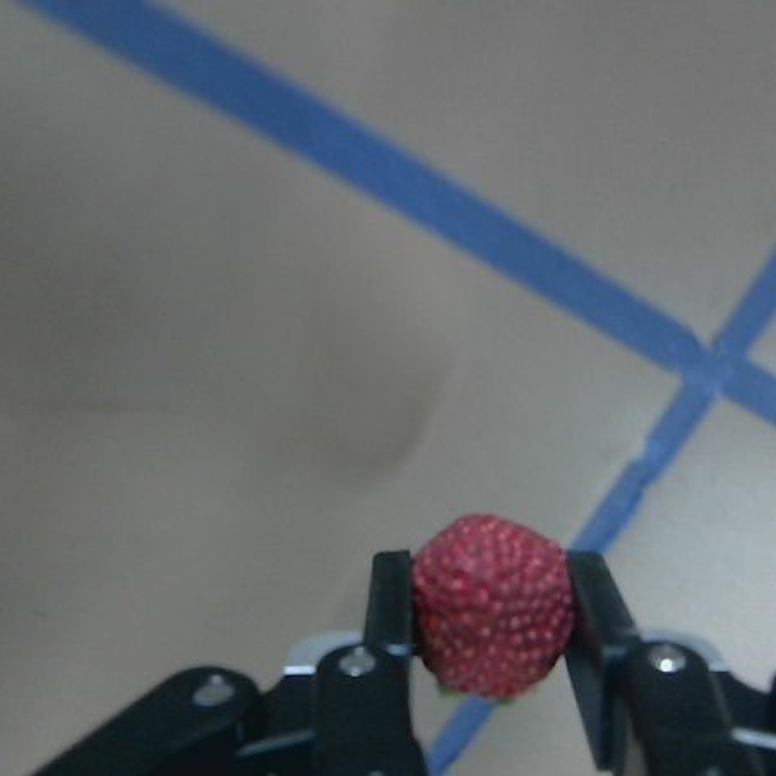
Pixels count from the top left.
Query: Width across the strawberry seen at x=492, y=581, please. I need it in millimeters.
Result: 28 mm
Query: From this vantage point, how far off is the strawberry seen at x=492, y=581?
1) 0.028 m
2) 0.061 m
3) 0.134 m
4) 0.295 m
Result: 3)
